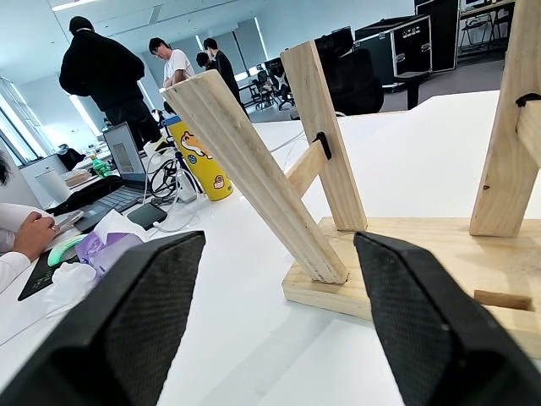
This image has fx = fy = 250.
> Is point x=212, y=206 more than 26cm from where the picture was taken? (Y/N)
Y
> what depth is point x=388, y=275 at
7.4cm
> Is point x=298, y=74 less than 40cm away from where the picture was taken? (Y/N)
Y
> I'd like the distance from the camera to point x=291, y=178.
22.0cm
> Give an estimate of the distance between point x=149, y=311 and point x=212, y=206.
57.9cm
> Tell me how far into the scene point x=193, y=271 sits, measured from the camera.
9.0cm
